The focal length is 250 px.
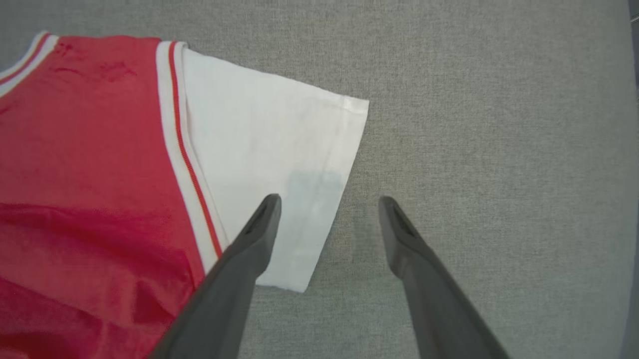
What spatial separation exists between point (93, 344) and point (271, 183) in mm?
154

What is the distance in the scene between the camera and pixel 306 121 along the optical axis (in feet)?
0.503

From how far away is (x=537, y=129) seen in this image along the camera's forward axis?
6.61 inches

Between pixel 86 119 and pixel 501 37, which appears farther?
pixel 501 37

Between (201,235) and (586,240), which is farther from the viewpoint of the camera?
(586,240)

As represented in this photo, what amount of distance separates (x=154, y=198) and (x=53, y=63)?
11.0 cm

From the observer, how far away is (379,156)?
0.158 m

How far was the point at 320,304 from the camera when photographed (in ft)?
0.519

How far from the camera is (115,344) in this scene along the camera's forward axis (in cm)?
14.9

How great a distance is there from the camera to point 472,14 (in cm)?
16.5

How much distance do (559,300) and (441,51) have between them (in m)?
0.199

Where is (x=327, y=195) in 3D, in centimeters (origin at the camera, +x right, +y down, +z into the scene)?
(0.6, 1.1, 15.5)

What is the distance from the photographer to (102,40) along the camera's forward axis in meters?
0.148

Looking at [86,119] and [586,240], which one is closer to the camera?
[86,119]

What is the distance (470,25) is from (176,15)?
19.5 centimetres

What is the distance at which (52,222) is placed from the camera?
14.1cm

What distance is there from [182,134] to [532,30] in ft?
0.827

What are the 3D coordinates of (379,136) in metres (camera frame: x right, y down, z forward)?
(0.039, -0.027, 0.158)

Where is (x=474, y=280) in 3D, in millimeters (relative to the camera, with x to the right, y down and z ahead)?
(106, 70, 165)

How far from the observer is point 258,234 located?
3.33 inches

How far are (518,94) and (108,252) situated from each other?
28.7 centimetres
